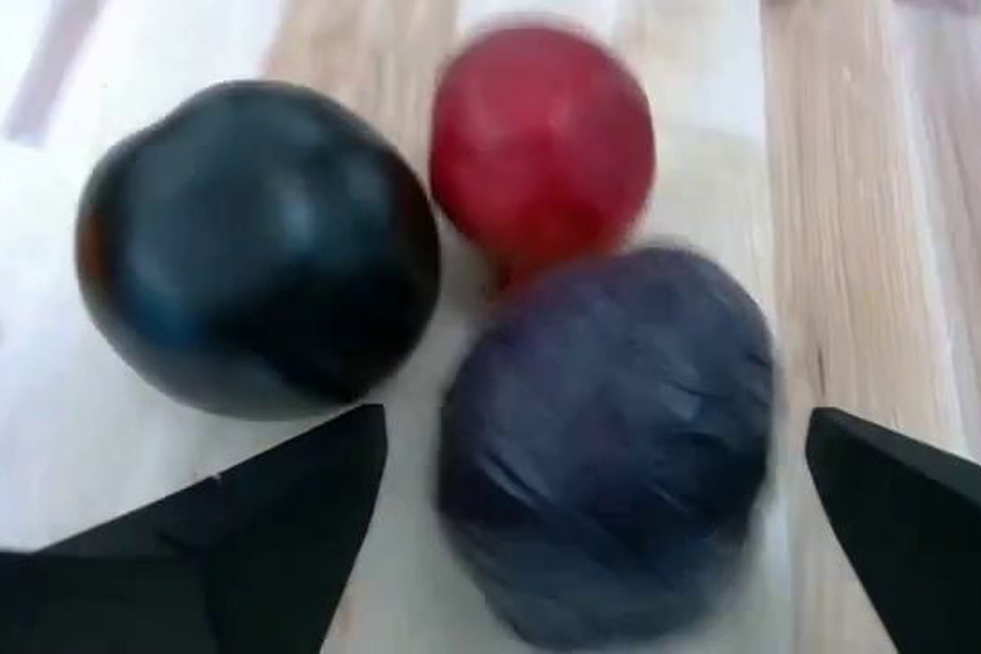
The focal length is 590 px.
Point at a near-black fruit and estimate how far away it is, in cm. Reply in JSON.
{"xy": [253, 246], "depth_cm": 8.1}
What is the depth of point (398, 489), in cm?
11.6
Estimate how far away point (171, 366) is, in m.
0.085
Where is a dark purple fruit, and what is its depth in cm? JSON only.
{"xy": [607, 462], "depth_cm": 7.3}
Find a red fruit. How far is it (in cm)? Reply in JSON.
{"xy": [545, 135], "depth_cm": 9.7}
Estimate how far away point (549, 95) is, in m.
0.098
